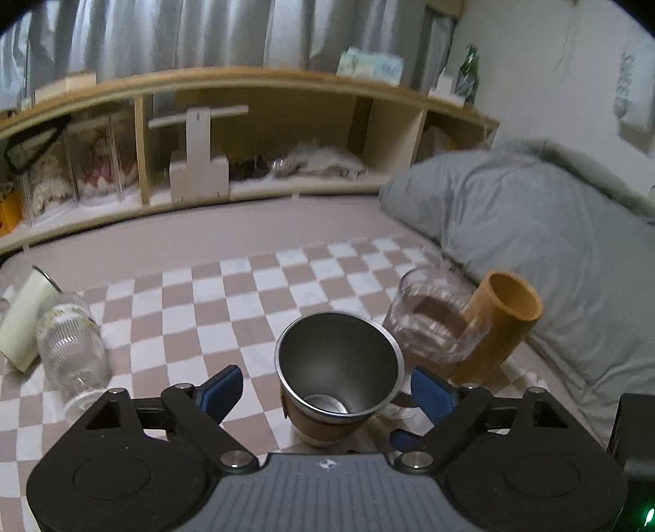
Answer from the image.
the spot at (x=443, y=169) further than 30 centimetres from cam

Yes

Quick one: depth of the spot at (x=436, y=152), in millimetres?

Estimated at 901 millimetres.

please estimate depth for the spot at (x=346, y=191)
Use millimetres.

Roughly 771 millimetres.

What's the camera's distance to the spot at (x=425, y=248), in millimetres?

That's 641 millimetres.

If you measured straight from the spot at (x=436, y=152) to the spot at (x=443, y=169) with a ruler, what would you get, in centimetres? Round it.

About 35 centimetres apart.

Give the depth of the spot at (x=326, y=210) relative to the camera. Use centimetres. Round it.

It's 68 centimetres away.

